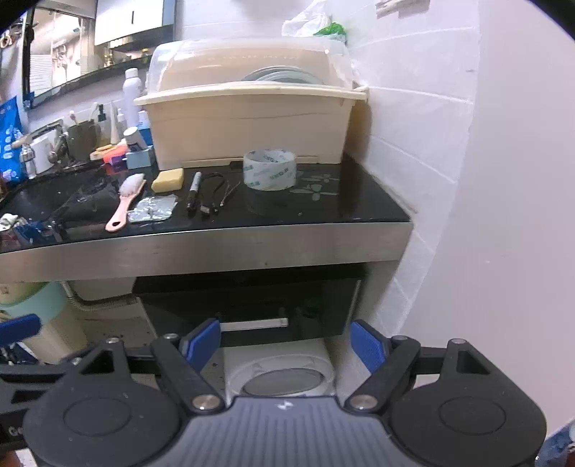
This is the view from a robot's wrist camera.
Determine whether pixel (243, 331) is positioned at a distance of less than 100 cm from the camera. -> Yep.
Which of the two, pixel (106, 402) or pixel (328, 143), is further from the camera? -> Pixel (328, 143).
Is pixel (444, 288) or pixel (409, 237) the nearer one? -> Pixel (444, 288).
